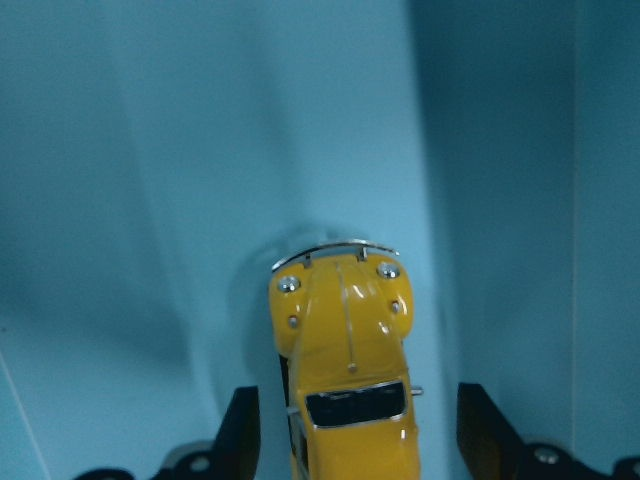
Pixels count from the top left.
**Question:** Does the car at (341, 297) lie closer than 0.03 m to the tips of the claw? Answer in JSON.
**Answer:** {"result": false}

